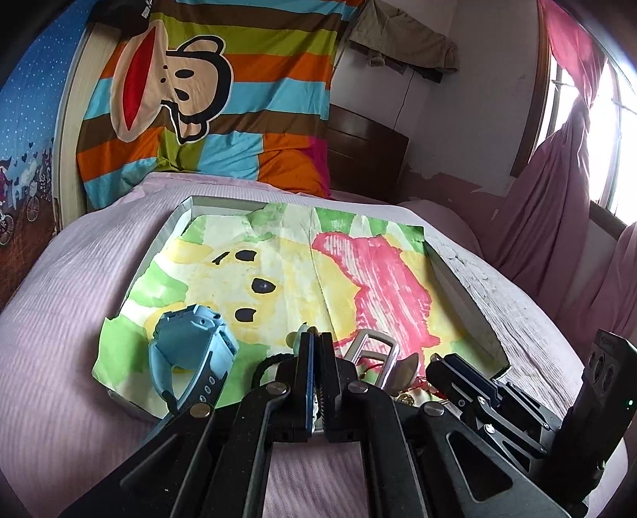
What depth does the camera see the spot at (326,360) at? approx. 3.8 in
Tell me the distance between the camera and the spot at (322,175). approx. 46.3 in
Can you tell if the spot at (379,356) is closer to the camera than the spot at (253,366)? no
Estimate the camera's range to the spot at (303,480). approx. 4.1 in
Please report the distance between the lens and the spot at (264,84). approx. 38.3 in
Guess how far the spot at (418,188) is from the lens. approx. 56.8 in
